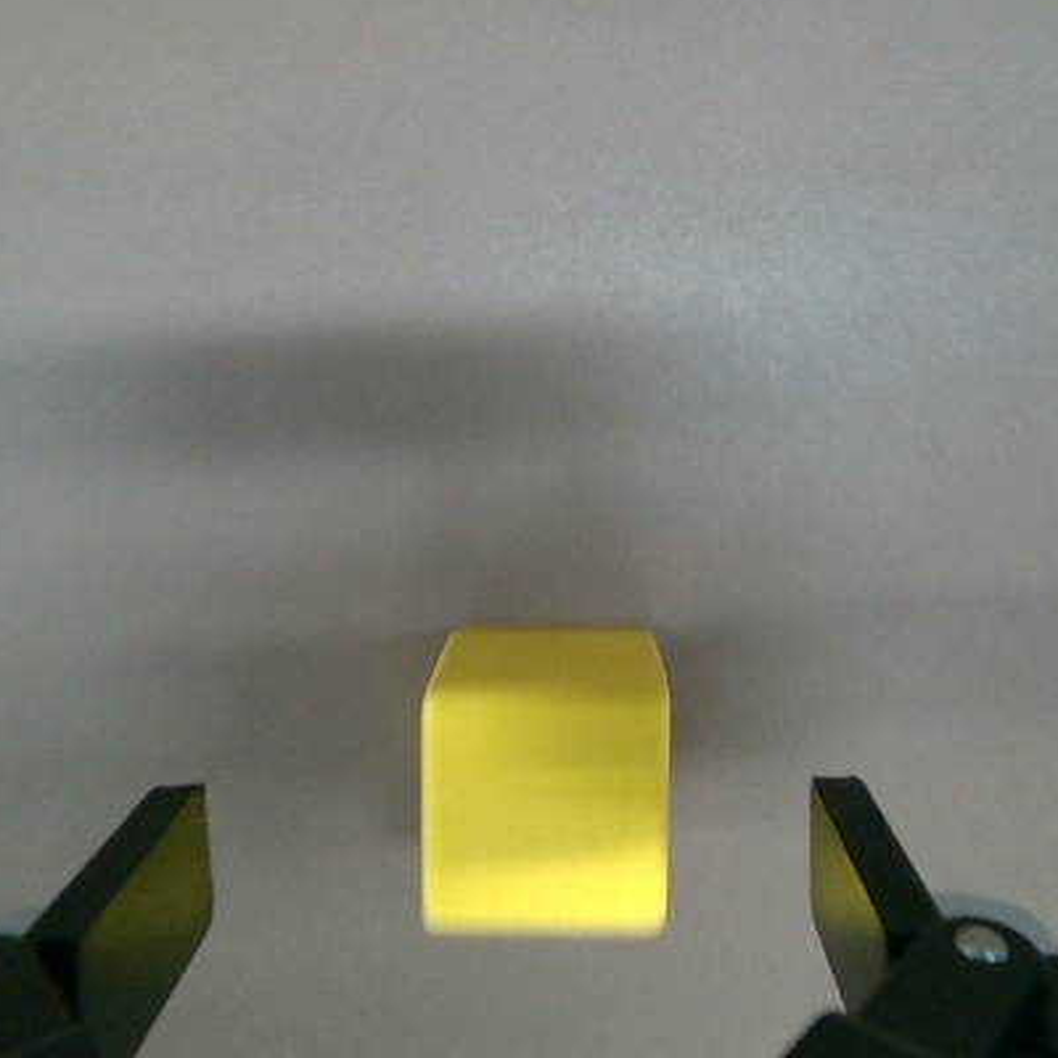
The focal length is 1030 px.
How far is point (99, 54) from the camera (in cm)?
22.4
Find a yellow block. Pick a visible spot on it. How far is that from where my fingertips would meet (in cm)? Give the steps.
Where the fingertips would meet: at (510, 800), depth ~ 16.4 cm
Yellow block: at (546, 773), depth ~ 18.8 cm
Forward = object depth - fingertip depth = 18.8 - 16.4 = 2.4 cm
Right of the fingertips ~ 0.5 cm
Down from the fingertips ~ 0.4 cm
Straight-line distance = sqrt(forward**2 + right**2 + down**2) = sqrt(2.4**2 + 0.5**2 + 0.4**2) = 2.5 cm
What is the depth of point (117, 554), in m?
0.231
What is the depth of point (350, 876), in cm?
23.7
